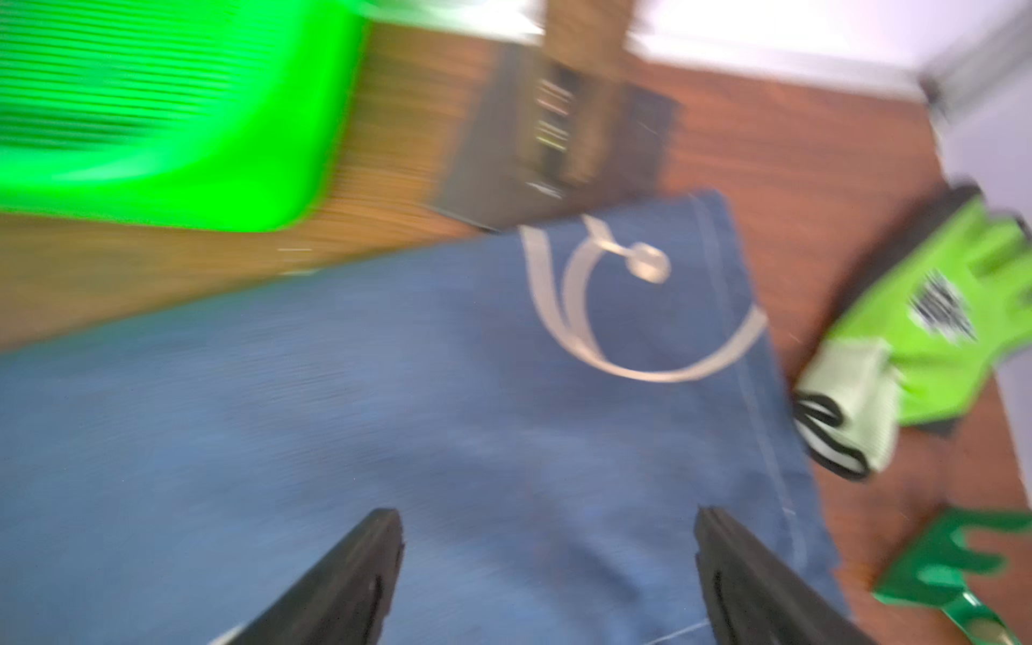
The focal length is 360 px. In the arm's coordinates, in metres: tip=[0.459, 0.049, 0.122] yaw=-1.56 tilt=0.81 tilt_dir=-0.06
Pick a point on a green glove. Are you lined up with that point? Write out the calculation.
Green glove: pixel (949, 313)
Where the gripper would land if lowered straight down: (508, 496)
Gap right in the image ≈ 0.275 m
Gap up in the image ≈ 0.100 m
Image right, in the arm's axes = (cos(yaw), sin(yaw)) = (cos(-1.56), sin(-1.56)) = (0.011, -1.000)
Image up, in the arm's axes = (-sin(yaw), cos(yaw)) = (1.000, 0.011)
Move = gap right × image right + gap up × image up = 0.275 × (0.011, -1.000) + 0.100 × (1.000, 0.011) = (0.103, -0.274) m
Goal = tip + move = (0.459, 0.049) + (0.103, -0.274) = (0.562, -0.225) m
Length of the move = √(0.103² + (-0.274)²) = 0.293 m
Lined up (within 0.02 m)? 0.293 ≥ 0.02, so no
